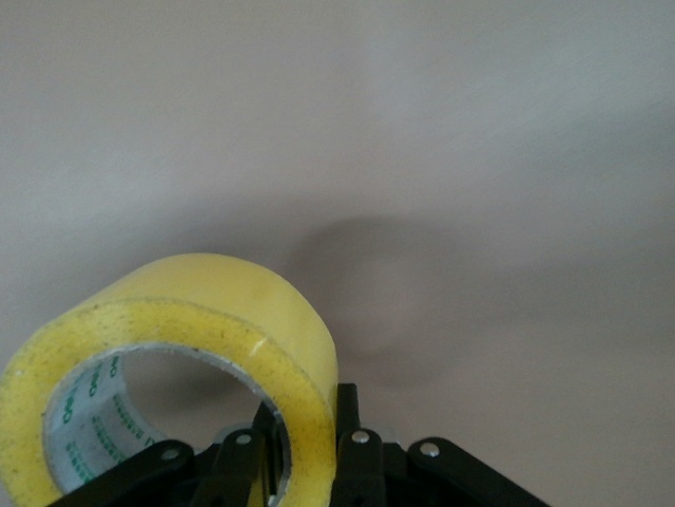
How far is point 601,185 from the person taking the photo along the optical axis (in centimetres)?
24.9

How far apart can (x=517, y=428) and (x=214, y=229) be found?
252 mm

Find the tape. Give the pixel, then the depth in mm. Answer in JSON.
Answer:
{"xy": [178, 338], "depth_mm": 121}

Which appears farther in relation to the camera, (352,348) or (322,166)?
(352,348)

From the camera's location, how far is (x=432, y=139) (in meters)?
0.25

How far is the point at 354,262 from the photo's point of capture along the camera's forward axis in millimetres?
272

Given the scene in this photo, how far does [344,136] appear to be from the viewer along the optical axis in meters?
0.26

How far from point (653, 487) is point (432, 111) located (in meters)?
0.30

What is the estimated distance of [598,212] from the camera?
25.2cm

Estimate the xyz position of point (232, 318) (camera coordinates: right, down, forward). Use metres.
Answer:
(-0.032, 0.019, 0.122)

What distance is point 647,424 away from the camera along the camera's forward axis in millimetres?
276

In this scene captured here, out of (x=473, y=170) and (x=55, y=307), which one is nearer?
(x=473, y=170)

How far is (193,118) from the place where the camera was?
0.862 ft

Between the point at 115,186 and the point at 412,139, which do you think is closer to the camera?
the point at 412,139

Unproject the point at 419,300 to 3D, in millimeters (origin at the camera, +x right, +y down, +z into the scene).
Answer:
(53, 30, 274)

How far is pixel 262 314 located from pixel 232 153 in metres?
0.16

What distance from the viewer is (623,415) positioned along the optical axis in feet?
0.91

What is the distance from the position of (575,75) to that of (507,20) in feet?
0.17
